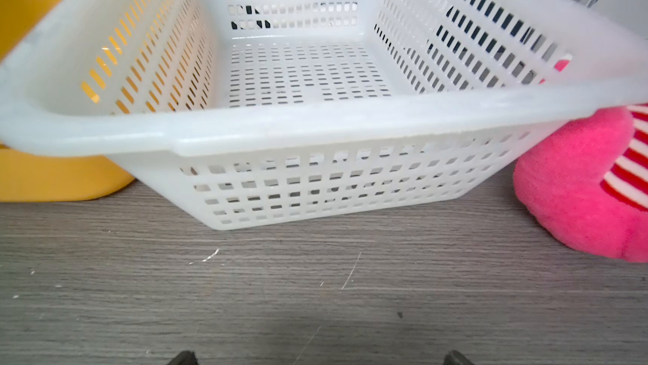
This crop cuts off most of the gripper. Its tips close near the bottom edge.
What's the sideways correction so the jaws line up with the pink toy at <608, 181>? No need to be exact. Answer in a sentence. My estimate is 158 millimeters right.
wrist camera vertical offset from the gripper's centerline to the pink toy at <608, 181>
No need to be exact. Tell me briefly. Just 41 millimeters up.
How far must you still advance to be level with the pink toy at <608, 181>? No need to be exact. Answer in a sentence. That'd be 74 millimeters.
